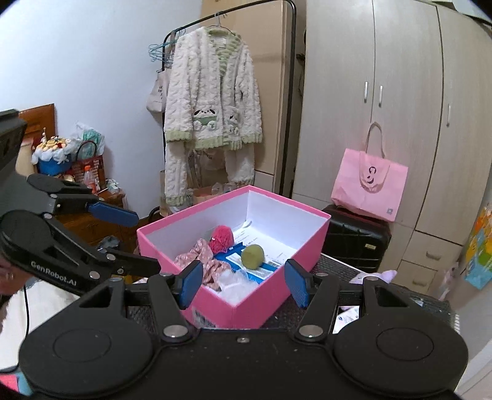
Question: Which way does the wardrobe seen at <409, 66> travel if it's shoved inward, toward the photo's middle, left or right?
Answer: Left.

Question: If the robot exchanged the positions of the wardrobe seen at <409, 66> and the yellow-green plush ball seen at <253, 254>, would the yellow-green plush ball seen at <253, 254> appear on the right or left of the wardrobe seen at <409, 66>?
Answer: Right.

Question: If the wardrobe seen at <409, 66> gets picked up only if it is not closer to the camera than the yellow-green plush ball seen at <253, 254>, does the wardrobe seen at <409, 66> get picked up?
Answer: Yes.

